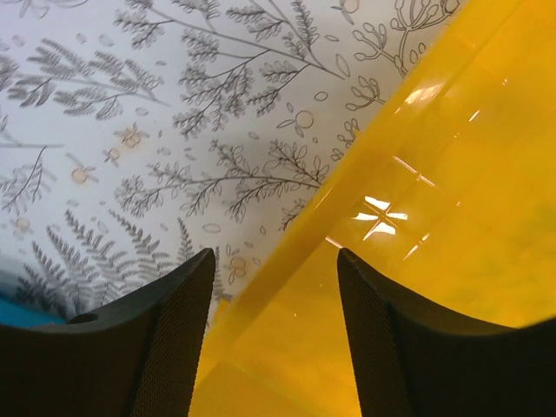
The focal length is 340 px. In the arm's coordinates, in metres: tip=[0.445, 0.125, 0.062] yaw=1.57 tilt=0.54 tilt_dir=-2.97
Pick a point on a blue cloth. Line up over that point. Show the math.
Blue cloth: at (16, 316)
Where the gripper would land: (276, 250)
Gap right in the image ~ -0.160 m
Gap up in the image ~ -0.058 m
Image right, in the arm's axes = (cos(yaw), sin(yaw)) = (cos(1.57), sin(1.57)) = (0.001, 1.000)
Image up, in the arm's axes = (-sin(yaw), cos(yaw)) = (-1.000, 0.001)
Move = gap right * image right + gap up * image up = -0.160 * (0.001, 1.000) + (-0.058) * (-1.000, 0.001) = (0.058, -0.160) m
New position = tip + move = (0.445, 0.125) + (0.058, -0.160) = (0.503, -0.035) m
Distance to move = sqrt(0.058**2 + (-0.160)**2) = 0.170 m
Lined up before the move (within 0.02 m)? 0.170 >= 0.02, so no
